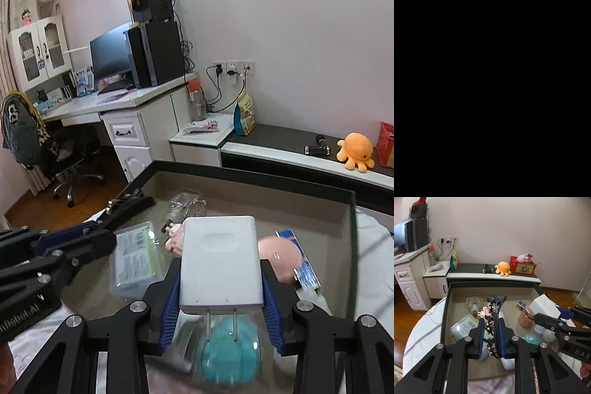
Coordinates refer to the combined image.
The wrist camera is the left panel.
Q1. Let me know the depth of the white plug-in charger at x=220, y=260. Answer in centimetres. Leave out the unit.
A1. 10.6

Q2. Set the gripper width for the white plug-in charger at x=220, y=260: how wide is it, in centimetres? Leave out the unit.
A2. 3.8

